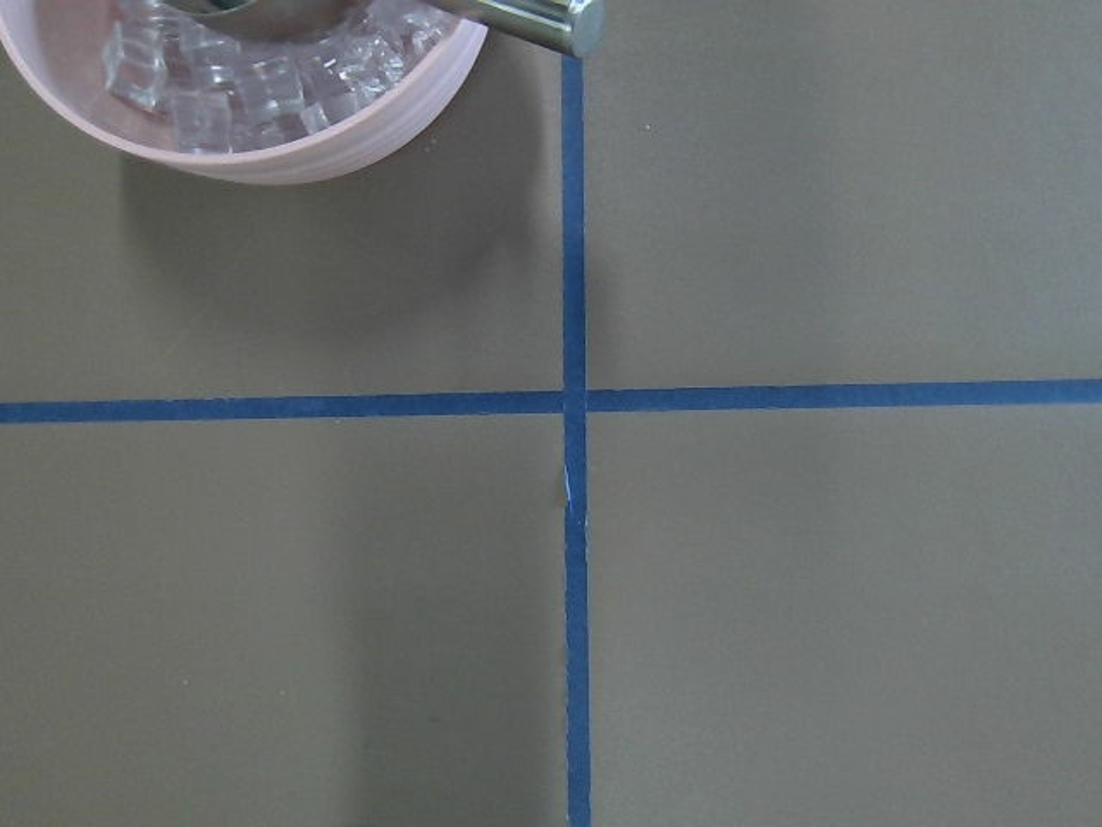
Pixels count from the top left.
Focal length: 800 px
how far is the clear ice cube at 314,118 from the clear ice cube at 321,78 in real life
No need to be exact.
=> Close to 17 millimetres.
